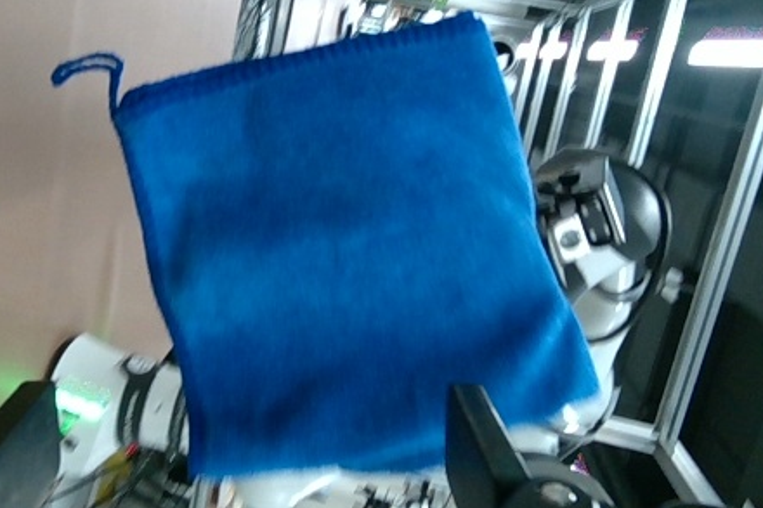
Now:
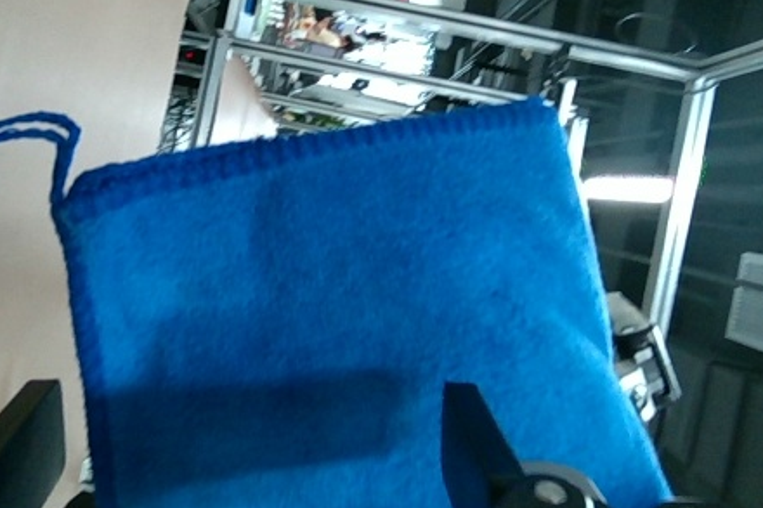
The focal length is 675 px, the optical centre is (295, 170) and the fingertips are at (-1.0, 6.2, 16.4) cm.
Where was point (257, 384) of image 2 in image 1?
[251, 225]
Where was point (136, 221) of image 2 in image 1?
[165, 120]
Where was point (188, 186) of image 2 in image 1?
[198, 95]
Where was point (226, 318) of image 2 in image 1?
[230, 182]
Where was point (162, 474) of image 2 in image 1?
[194, 282]
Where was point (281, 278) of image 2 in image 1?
[265, 155]
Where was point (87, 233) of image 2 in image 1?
[133, 129]
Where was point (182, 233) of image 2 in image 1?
[197, 127]
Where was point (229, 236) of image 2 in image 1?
[228, 128]
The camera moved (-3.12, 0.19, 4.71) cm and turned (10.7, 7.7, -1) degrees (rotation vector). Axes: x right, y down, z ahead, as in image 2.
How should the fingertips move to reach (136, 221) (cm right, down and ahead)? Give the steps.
Match in image 1: (165, 120)
Lens distortion: small
With the camera's turn undone = (165, 120) rotated by (-10.7, -7.7, 1) degrees = (67, 244)
Parallax in x = 67 − 136 = -69 px
Pixels from centre = 67 − 295 = -228 px
Depth = (focal length × move right − pixels from centre × move ahead) / parallax = (675 × (-3.12) − (-228) × 4.71) / (-69) = (-2106 − (-1073.88)) / (-69) = -1032.12 / (-69) = 15.0 cm
Right of the camera = (x − centre x) × depth / focal length = (136 − 295) × 15.0 / 675 = -3.5 cm
Down from the camera = (y − centre y) × depth / focal length = (221 − 170) × 15.0 / 675 = 1.1 cm
Offset = (right, down, depth) − fingertips = (-3.5, 1.1, 15.0) − (-1.0, 6.2, 16.4) = (-2.5, -5.1, -1.4) cm
Between the fingers? no
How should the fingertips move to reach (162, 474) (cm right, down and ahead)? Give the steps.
Match in image 1: (194, 282)
Lens distortion: small
With the camera's turn undone = (194, 282) rotated by (-10.7, -7.7, 1) degrees = (87, 420)
Parallax in x = 87 − 162 = -75 px
Pixels from centre = 87 − 295 = -208 px
Depth = (focal length × move right − pixels from centre × move ahead) / parallax = (675 × (-3.12) − (-208) × 4.71) / (-75) = (-2106 − (-979.68)) / (-75) = -1126.32 / (-75) = 15.0 cm
Right of the camera = (x − centre x) × depth / focal length = (162 − 295) × 15.0 / 675 = -3.0 cm
Down from the camera = (y − centre y) × depth / focal length = (474 − 170) × 15.0 / 675 = 6.8 cm
Offset = (right, down, depth) − fingertips = (-3.0, 6.8, 15.0) − (-1.0, 6.2, 16.4) = (-2.0, 0.6, -1.4) cm
Between the fingers? yes
